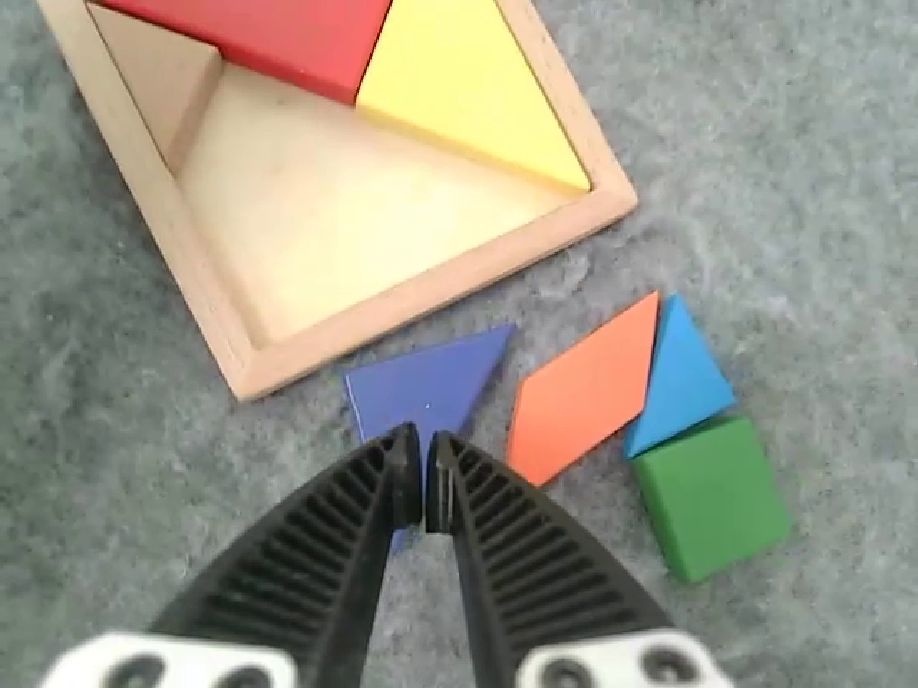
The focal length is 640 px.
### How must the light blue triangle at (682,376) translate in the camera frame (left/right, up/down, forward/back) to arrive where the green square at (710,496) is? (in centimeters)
right by 0.6, then down by 3.3, then back by 0.5

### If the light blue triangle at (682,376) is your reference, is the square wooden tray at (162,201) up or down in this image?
up

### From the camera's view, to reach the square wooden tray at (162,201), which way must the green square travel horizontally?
left

